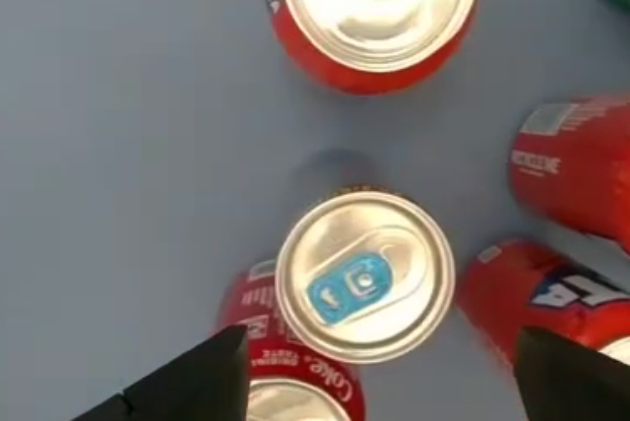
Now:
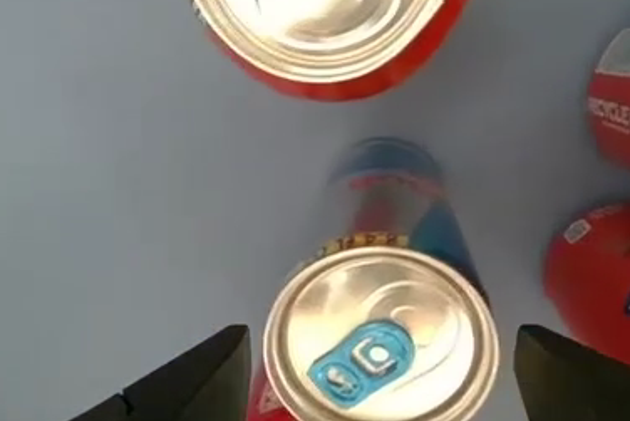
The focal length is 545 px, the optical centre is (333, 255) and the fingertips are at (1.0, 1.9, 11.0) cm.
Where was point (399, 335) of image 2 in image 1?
[383, 267]
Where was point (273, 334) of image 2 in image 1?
[287, 254]
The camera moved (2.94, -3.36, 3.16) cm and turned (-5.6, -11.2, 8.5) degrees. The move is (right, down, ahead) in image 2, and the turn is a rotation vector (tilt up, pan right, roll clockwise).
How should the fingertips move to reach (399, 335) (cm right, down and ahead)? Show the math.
Same point in image 1: (383, 267)
Lens distortion: small
With the camera's turn undone = (383, 267) rotated by (5.6, 11.2, -8.5) degrees = (491, 197)
Parallax in y = 197 − 335 = -138 px
Pixels from centre = 197 − 255 = -58 px
Depth = (focal length × move down − pixels from centre × move ahead) ÷ parallax = (545 × (-3.36) − (-58) × 3.16) ÷ (-138) = (-1831.2 − (-183.28)) ÷ (-138) = -1647.92 ÷ (-138) = 11.9 cm
Right of the camera = (x − centre x) × depth ÷ focal length = (399 − 333) × 11.9 ÷ 545 = 1.4 cm
Down from the camera = (y − centre y) × depth ÷ focal length = (335 − 255) × 11.9 ÷ 545 = 1.7 cm
From the fingertips = (right, down, depth) − fingertips = (1.4, 1.7, 11.9) − (1.0, 1.9, 11.0) = (0.4, -0.2, 0.9) cm
Between the fingers? maybe
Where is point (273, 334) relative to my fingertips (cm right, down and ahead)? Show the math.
Same point in image 1: (287, 254)
Lens distortion: small
With the camera's turn undone = (287, 254) rotated by (5.6, 11.2, -8.5) degrees = (390, 199)
Parallax in y = 199 − 334 = -135 px
Pixels from centre = 199 − 255 = -56 px
Depth = (focal length × move down − pixels from centre × move ahead) ÷ parallax = (545 × (-3.36) − (-56) × 3.16) ÷ (-135) = (-1831.2 − (-176.96)) ÷ (-135) = -1654.24 ÷ (-135) = 12.3 cm
Right of the camera = (x − centre x) × depth ÷ focal length = (273 − 333) × 12.3 ÷ 545 = -1.4 cm
Down from the camera = (y − centre y) × depth ÷ focal length = (334 − 255) × 12.3 ÷ 545 = 1.8 cm
From the fingertips = (right, down, depth) − fingertips = (-1.4, 1.8, 12.3) − (1.0, 1.9, 11.0) = (-2.4, -0.1, 1.3) cm
Between the fingers? maybe
